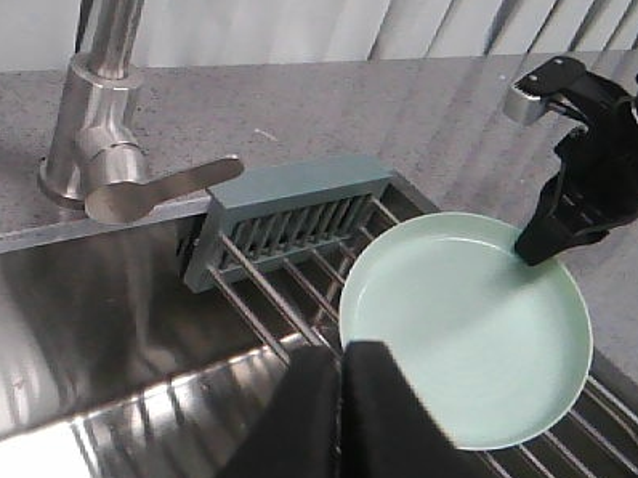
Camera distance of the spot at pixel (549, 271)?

Depth: 23.1 inches.

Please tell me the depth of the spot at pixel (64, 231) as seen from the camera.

Close to 19.8 inches.

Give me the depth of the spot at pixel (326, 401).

Depth: 3.9 inches.

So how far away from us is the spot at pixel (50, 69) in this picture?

It's about 24.6 inches away.

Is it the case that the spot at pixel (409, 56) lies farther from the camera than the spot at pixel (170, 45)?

yes

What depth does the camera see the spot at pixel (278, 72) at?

It's about 30.6 inches away.

